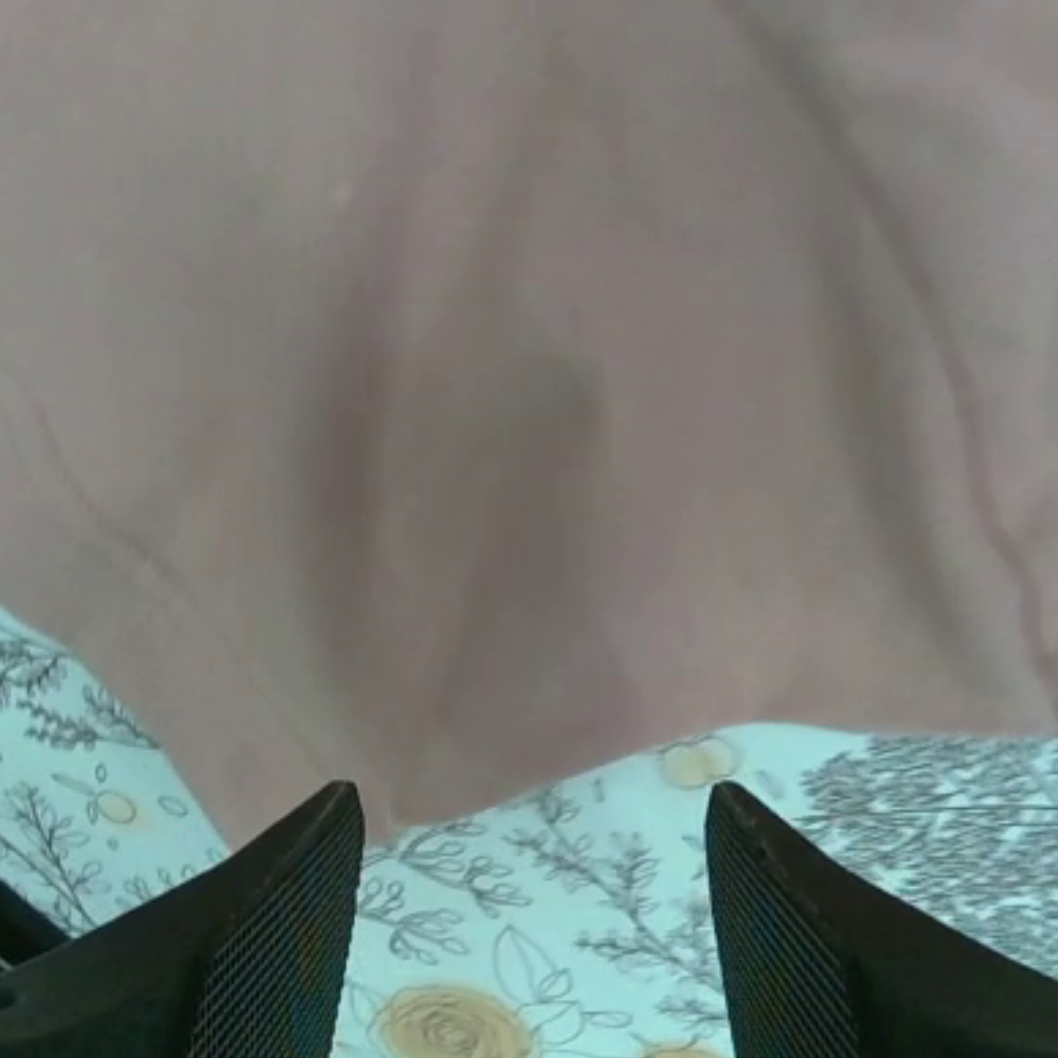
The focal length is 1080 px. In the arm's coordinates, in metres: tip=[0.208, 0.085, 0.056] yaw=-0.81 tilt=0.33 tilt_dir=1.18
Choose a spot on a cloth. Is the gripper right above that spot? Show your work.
Cloth: at (876, 366)
Where the gripper would land: (570, 632)
Offset right in the image ≈ 0.044 m
Offset up in the image ≈ 0.049 m
Image right, in the arm's axes = (cos(yaw), sin(yaw)) = (cos(-0.81), sin(-0.81)) = (0.689, -0.724)
Image up, in the arm's axes = (-sin(yaw), cos(yaw)) = (0.724, 0.689)
Move = offset right × image right + offset up × image up = 0.044 × (0.689, -0.724) + 0.049 × (0.724, 0.689) = (0.066, 0.002) m
Goal = tip + move = (0.208, 0.085) + (0.066, 0.002) = (0.274, 0.087) m
Distance to move = √(0.066² + 0.002²) = 0.066 m
Lined up (within 0.02 m)? 0.066 ≥ 0.02, so no
